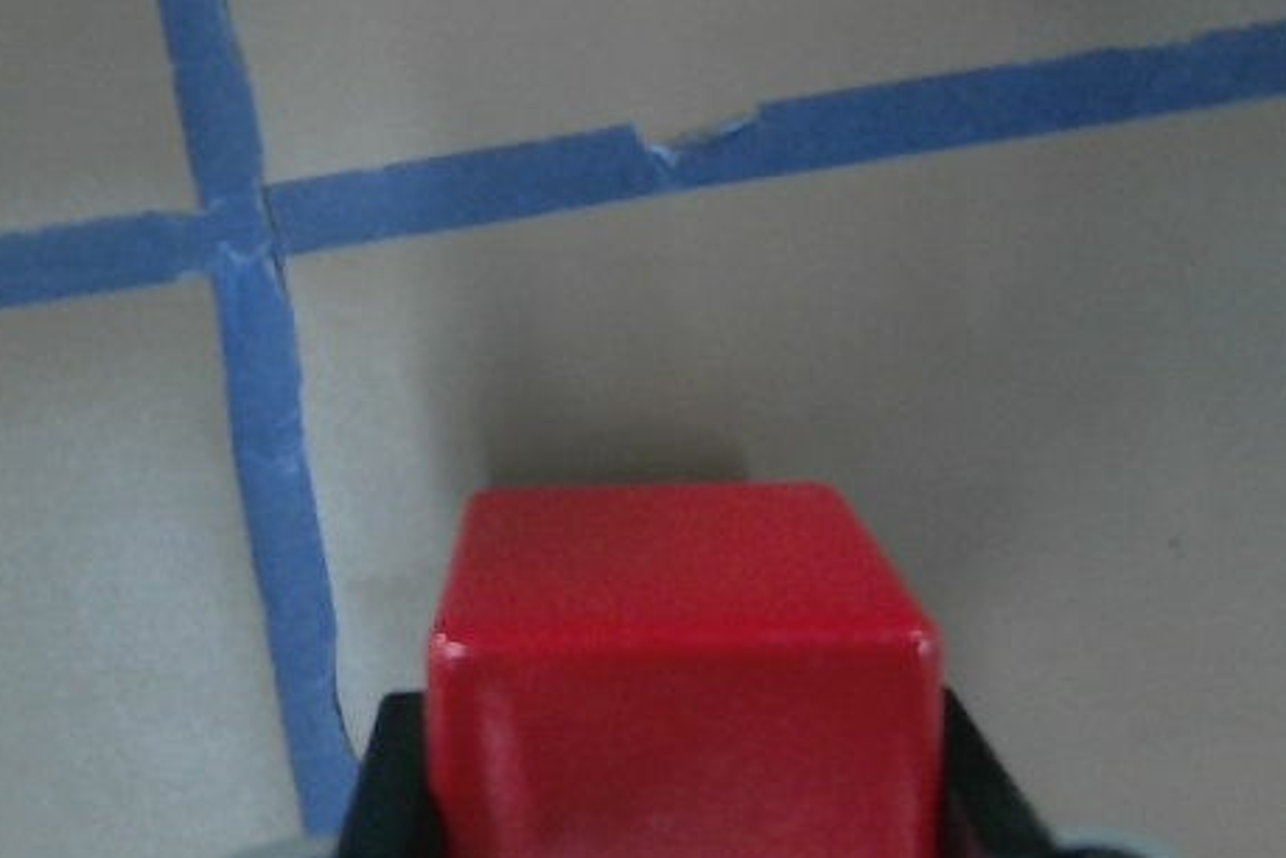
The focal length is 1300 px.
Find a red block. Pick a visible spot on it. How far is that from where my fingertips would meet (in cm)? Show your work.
Where the fingertips would meet: at (664, 758), depth ≈ 16.0 cm
Red block: at (685, 693), depth ≈ 12.6 cm
Forward = object depth − fingertip depth = 12.6 − 16.0 = -3.4 cm
Right of the fingertips ≈ -0.1 cm
Down from the fingertips ≈ -1.8 cm
Total distance = √(forward² + right² + down²) = √((-3.4)² + (-0.1)² + (-1.8)²) = 3.8 cm
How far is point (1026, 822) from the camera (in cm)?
12.1
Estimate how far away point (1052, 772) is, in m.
0.18
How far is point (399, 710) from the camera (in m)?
0.15
